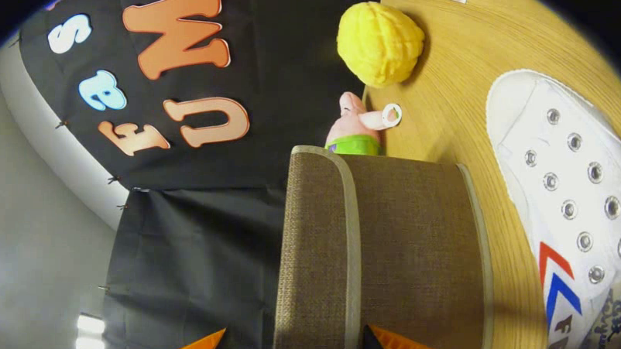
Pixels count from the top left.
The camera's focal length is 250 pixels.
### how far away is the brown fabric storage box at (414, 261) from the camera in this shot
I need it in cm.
The range from the camera to the brown fabric storage box at (414, 261) is 16.2 centimetres.

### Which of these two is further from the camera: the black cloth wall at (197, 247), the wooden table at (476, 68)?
Of the black cloth wall at (197, 247) and the wooden table at (476, 68), the one farther from the camera is the black cloth wall.

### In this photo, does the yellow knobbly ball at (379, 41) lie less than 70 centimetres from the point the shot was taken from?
Yes.

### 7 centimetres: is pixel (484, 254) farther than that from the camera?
Yes.

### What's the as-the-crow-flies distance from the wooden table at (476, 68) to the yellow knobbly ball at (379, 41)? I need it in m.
The direct distance between the wooden table at (476, 68) and the yellow knobbly ball at (379, 41) works out to 0.136 metres.

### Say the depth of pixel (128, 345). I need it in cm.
Measured from the camera, pixel (128, 345) is 67.9 centimetres away.

